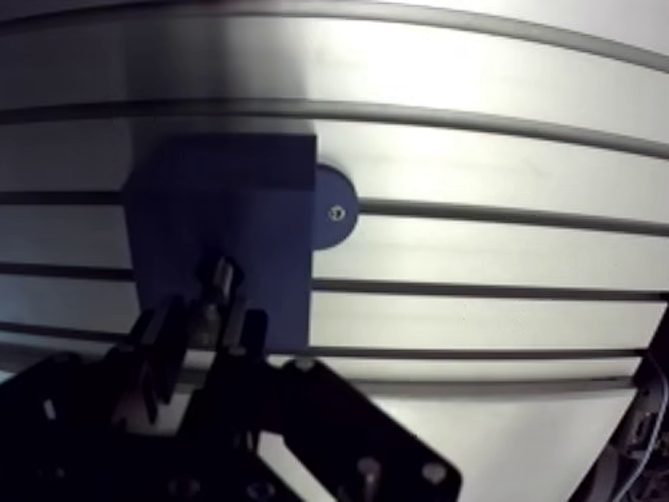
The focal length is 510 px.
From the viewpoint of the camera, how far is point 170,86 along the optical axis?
0.23m

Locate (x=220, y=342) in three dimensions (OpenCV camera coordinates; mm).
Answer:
(-33, 27, 148)

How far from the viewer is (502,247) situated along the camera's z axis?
27.9 centimetres

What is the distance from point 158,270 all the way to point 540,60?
20.3 centimetres

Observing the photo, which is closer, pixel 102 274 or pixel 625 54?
pixel 625 54

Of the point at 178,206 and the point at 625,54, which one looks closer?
the point at 178,206

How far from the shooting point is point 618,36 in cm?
21.7

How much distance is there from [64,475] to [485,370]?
0.965ft

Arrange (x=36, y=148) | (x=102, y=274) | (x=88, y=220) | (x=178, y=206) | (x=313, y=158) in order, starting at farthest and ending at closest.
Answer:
(x=102, y=274), (x=88, y=220), (x=36, y=148), (x=313, y=158), (x=178, y=206)

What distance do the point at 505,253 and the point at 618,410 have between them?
18.1 cm

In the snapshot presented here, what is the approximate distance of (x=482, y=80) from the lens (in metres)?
0.23

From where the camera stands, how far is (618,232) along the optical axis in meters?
0.28

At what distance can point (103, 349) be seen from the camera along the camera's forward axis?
31.2 centimetres

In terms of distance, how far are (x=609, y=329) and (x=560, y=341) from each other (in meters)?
0.04

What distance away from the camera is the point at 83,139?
24.0 centimetres

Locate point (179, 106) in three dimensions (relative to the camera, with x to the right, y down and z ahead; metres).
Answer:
(-0.076, -0.073, 0.240)

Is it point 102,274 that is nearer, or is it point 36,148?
point 36,148

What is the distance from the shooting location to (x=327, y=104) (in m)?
0.24

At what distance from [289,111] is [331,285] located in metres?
0.10

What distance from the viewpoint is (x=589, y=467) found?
0.37 meters

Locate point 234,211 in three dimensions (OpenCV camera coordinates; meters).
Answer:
(-0.037, -0.015, 0.188)

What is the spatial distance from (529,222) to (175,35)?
8.29 inches

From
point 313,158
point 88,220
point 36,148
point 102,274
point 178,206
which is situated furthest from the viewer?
point 102,274
